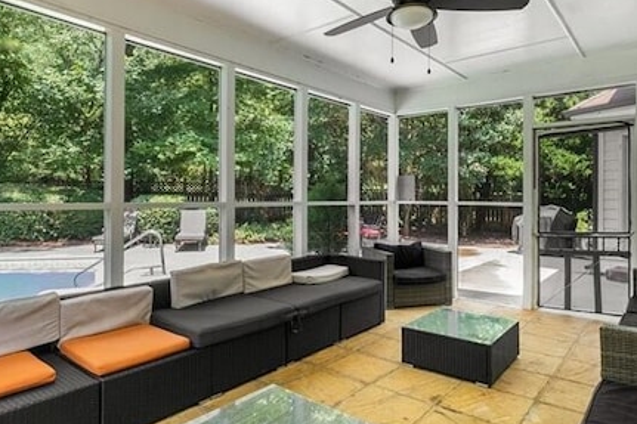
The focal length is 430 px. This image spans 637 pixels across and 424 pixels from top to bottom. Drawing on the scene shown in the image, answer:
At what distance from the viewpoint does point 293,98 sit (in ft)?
17.1

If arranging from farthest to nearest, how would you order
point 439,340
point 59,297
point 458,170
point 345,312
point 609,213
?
point 458,170 → point 609,213 → point 345,312 → point 439,340 → point 59,297

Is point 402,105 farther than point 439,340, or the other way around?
point 402,105

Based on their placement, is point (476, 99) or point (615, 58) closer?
point (615, 58)

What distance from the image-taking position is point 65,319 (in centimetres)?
284

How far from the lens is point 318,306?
3847 mm

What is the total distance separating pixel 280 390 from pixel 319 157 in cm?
357

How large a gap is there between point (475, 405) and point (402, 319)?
1.98 meters

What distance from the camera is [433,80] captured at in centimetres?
602

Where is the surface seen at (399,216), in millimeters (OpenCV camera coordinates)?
(1252, 60, 6681)

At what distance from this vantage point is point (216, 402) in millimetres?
2984

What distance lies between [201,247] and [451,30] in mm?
3248

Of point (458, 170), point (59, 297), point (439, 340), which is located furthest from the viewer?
point (458, 170)

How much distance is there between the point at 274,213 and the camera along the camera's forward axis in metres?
4.98

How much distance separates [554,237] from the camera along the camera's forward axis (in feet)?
17.7

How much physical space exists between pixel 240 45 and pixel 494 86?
132 inches

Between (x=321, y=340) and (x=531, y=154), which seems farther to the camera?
(x=531, y=154)

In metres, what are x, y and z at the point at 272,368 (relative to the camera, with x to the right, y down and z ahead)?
(-0.37, 1.25, 3.48)

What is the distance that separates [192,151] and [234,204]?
682mm

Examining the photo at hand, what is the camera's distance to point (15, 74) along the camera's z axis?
299 cm

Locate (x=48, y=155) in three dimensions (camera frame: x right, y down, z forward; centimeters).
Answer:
(-201, -42, 317)

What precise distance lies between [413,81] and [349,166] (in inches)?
60.1

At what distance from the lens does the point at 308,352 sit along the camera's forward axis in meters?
3.81
